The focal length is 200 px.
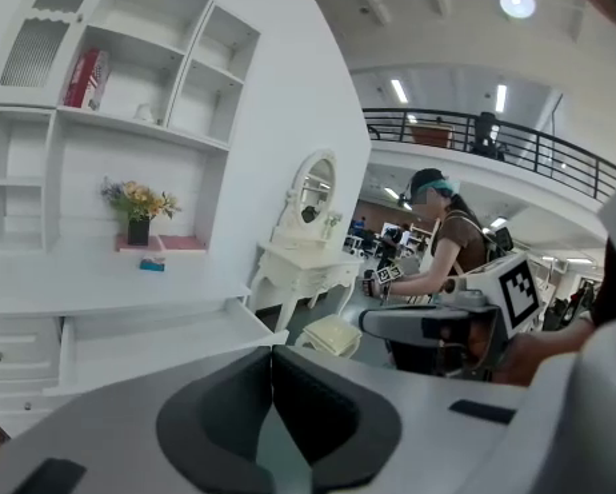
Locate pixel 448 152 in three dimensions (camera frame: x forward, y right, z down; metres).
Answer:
(3.444, 2.786, -1.808)

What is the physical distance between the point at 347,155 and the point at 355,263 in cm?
112.4

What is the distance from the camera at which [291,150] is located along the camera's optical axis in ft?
4.648

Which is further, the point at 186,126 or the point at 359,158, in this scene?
the point at 359,158

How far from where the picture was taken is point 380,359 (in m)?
1.821

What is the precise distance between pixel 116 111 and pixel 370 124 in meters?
5.031

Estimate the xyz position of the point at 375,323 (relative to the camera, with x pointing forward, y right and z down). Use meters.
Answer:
(0.189, 0.068, 0.074)

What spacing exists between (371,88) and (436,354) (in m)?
5.953

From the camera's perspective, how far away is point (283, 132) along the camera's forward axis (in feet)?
4.262

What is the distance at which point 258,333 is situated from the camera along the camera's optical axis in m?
0.608

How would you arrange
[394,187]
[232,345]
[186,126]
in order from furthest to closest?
[394,187]
[186,126]
[232,345]

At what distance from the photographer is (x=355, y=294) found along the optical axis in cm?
325.7

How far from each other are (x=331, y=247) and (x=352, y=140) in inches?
45.85

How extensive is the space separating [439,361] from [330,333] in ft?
3.637

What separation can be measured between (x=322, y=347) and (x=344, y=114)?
2018 millimetres

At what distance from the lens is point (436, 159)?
3.607m

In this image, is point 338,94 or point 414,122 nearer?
point 338,94

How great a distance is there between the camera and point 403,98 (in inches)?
162.46

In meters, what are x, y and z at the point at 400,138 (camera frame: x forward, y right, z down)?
(4.135, 2.132, -2.410)

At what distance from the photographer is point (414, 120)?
4002 mm

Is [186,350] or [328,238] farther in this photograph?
[328,238]

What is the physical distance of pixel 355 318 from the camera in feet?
8.160

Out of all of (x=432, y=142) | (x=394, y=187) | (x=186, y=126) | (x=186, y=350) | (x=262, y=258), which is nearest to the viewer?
(x=186, y=350)
